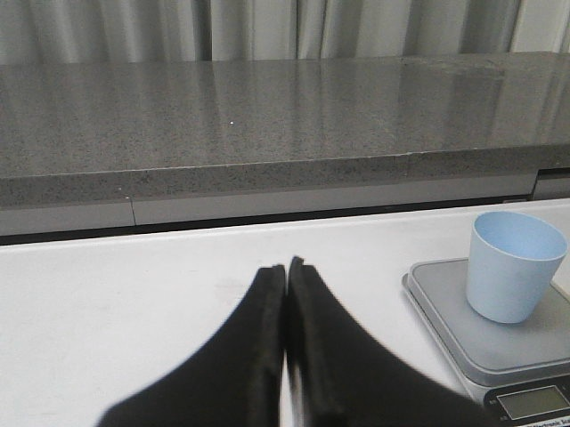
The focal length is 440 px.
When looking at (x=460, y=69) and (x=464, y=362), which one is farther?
(x=460, y=69)

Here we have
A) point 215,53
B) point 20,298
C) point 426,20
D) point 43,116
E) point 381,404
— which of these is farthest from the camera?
point 426,20

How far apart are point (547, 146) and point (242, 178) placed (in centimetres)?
43.1

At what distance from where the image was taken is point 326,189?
0.610m

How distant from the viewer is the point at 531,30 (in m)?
1.190

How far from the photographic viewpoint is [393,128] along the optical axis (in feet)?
2.216

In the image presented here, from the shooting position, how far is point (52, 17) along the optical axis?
0.994 metres

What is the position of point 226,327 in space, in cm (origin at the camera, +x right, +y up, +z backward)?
(-1.2, -2.6, -8.6)

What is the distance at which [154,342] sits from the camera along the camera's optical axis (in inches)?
16.78

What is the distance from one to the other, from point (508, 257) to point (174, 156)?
412mm

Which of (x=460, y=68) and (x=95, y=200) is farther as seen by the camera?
(x=460, y=68)

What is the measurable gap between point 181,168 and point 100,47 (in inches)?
26.96

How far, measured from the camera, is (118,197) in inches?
21.92

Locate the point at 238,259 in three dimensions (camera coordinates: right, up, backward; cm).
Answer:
(-5.9, -8.1, -53.9)

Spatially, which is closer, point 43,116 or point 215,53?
point 43,116

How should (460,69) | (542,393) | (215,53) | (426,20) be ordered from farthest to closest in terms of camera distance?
(426,20) > (215,53) > (460,69) > (542,393)

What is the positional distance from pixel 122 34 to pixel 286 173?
703 mm

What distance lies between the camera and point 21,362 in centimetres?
40.4

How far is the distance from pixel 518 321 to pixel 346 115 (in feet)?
1.403

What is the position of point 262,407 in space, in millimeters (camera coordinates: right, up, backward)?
(-3, -30, -62)

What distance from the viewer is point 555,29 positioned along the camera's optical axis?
3.906 feet

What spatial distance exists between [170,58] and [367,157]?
718mm

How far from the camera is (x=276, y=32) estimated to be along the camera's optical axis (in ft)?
3.561
